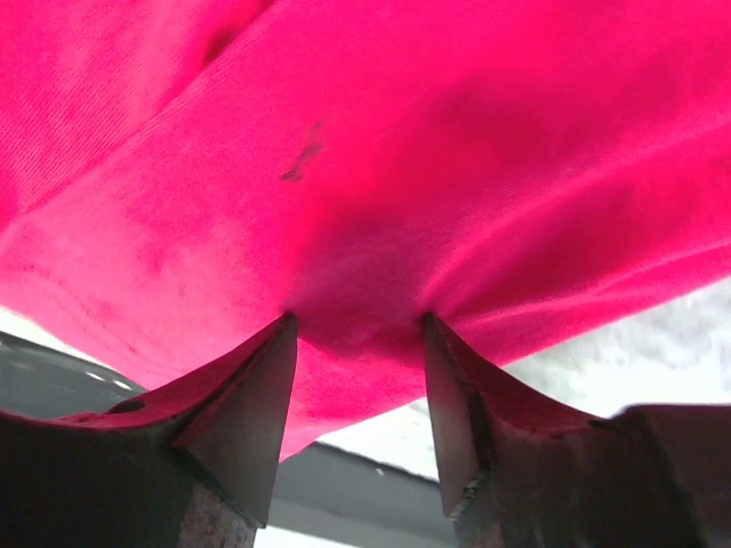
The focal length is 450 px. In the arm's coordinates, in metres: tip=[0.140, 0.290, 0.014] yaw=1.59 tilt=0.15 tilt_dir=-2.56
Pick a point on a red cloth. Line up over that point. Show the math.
Red cloth: at (504, 166)
Where the gripper would land: (358, 327)
Error right in the image ≈ 0.037 m
Error up in the image ≈ 0.059 m
Image right, in the arm's axes = (cos(yaw), sin(yaw)) = (cos(1.59), sin(1.59)) = (-0.019, 1.000)
Image up, in the arm's axes = (-sin(yaw), cos(yaw)) = (-1.000, -0.019)
Move = error right × image right + error up × image up = 0.037 × (-0.019, 1.000) + 0.059 × (-1.000, -0.019) = (-0.060, 0.036) m
Goal = tip + move = (0.140, 0.290) + (-0.060, 0.036) = (0.080, 0.326) m
Distance to move = √((-0.060)² + 0.036²) = 0.070 m
Lined up before moving (within 0.02 m)? 0.070 ≥ 0.02, so no
